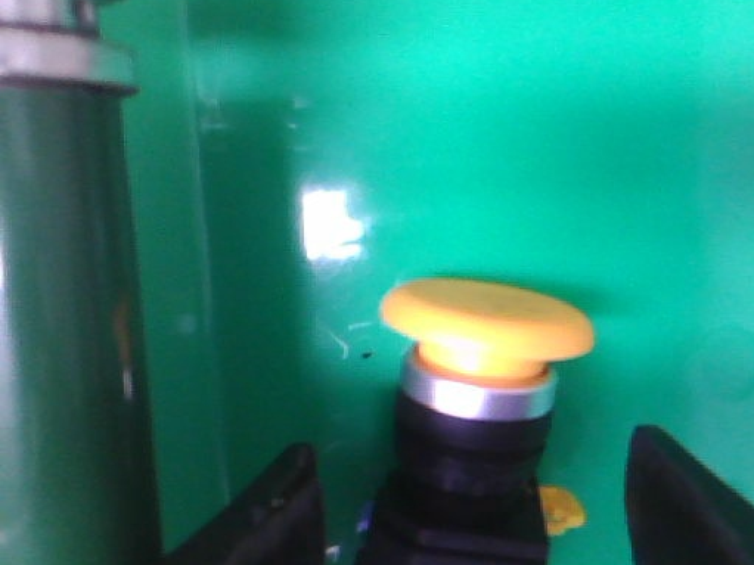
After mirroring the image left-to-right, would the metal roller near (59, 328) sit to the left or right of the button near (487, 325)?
Right.
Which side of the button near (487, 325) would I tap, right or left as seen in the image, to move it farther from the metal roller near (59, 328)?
Left.
